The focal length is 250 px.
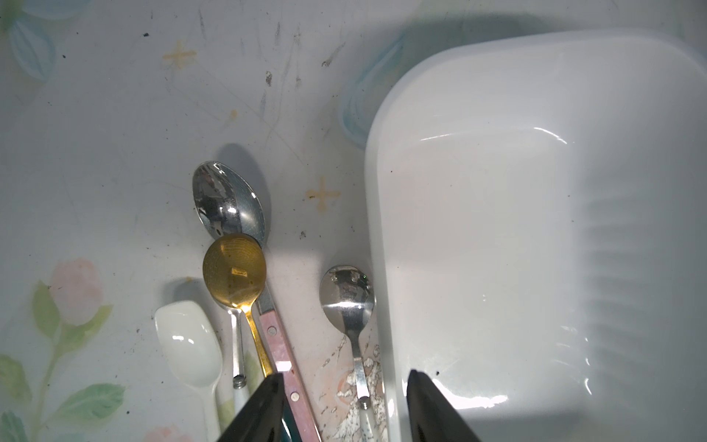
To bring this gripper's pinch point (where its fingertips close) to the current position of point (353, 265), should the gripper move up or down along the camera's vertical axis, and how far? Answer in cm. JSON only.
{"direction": "up", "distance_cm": 2.9}

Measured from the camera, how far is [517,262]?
0.171 meters

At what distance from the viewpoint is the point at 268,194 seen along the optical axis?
0.176 metres

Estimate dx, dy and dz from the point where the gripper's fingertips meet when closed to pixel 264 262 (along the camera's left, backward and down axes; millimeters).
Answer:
(56, -73, -30)

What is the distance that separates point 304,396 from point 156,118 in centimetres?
21.1

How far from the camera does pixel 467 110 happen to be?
0.166 m

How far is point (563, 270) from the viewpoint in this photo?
0.170 m

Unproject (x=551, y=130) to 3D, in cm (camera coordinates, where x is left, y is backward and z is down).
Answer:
(-13.7, -16.7, -6.3)

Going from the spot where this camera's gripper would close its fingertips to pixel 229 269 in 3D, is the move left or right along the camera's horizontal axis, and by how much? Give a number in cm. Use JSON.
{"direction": "left", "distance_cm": 7.6}

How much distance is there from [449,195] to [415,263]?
50 millimetres

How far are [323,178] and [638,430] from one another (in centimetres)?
27.2

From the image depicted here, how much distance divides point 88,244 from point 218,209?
0.365ft

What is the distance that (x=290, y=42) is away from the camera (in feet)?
0.565

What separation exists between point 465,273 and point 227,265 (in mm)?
162

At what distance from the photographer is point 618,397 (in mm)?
171

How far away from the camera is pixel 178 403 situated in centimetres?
18.1

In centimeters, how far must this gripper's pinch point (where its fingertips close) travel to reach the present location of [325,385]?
10.1

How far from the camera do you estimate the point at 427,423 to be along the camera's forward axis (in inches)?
2.82

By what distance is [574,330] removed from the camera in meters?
0.171

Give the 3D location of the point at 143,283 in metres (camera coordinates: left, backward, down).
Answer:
(0.147, -0.179, 0.036)

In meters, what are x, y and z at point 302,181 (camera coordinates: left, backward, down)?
(0.032, -0.175, -0.033)

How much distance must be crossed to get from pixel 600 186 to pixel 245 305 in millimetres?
249
